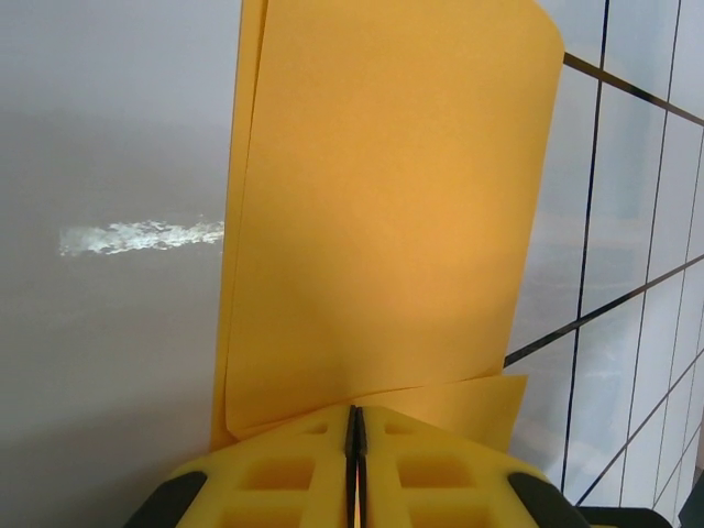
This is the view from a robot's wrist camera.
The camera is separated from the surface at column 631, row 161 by 206 millimeters.
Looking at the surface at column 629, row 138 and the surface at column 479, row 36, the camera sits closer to the surface at column 479, row 36.
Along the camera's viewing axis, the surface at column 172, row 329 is 68 millimeters out.
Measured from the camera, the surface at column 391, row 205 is 96 millimeters away.
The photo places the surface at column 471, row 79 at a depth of 110 millimeters.
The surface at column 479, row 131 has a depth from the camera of 115 millimeters.
